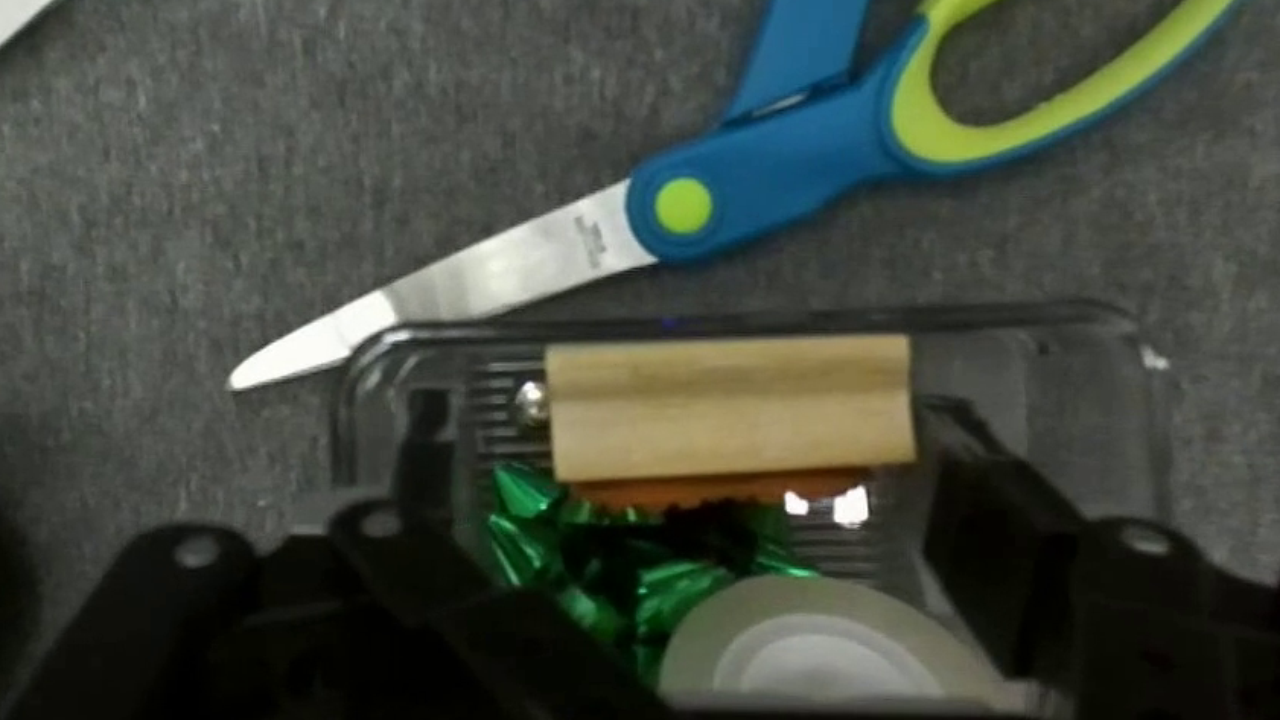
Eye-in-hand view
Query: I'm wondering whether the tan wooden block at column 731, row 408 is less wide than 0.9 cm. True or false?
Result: False
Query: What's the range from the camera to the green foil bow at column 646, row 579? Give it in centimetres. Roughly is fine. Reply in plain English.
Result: The green foil bow at column 646, row 579 appears at a camera distance of 19 cm.
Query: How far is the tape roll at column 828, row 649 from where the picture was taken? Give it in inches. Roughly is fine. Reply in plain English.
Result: Relative to the camera, the tape roll at column 828, row 649 sits at a depth of 7 in.
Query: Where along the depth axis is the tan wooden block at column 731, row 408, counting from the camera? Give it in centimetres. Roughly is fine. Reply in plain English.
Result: From where the picture was taken, the tan wooden block at column 731, row 408 is about 16 cm away.
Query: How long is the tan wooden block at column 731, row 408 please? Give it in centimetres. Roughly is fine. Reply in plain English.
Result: The true length of the tan wooden block at column 731, row 408, not its pixel size, is 5 cm.
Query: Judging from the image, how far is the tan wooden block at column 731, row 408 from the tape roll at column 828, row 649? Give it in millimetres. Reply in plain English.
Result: The distance from the tan wooden block at column 731, row 408 to the tape roll at column 828, row 649 is 44 mm.
